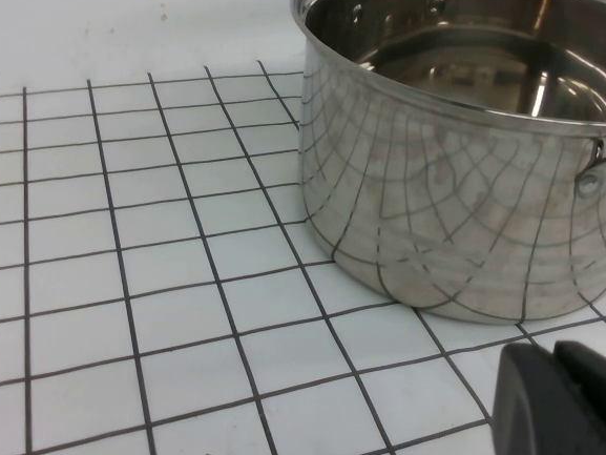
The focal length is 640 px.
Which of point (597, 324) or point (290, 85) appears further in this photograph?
point (290, 85)

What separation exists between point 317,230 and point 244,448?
148 millimetres

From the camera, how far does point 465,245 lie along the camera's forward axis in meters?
0.31

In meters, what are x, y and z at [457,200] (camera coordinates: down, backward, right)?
(-0.013, -0.299, 0.072)

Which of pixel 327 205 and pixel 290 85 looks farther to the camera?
pixel 290 85

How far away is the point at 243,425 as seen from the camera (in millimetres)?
289

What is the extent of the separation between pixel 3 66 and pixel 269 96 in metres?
0.21

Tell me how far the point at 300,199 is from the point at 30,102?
0.24 metres

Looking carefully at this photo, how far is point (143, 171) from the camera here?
444 mm

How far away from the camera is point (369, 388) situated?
1.018ft

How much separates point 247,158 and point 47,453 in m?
0.26

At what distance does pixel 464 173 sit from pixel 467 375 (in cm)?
10.5

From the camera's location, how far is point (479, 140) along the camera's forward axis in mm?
273

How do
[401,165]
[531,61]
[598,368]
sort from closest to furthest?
[598,368] → [401,165] → [531,61]

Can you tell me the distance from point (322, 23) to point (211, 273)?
0.16m

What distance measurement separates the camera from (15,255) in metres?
0.37

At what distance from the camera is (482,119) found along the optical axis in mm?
264

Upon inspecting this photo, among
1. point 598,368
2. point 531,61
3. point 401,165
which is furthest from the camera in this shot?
point 531,61

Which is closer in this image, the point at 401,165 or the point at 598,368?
the point at 598,368

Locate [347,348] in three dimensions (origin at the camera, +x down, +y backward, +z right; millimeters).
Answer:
(63, -330, 23)

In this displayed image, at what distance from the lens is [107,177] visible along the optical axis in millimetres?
437

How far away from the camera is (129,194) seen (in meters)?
0.42

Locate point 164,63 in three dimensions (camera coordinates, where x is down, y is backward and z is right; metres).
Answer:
(-0.143, -0.559, -0.121)
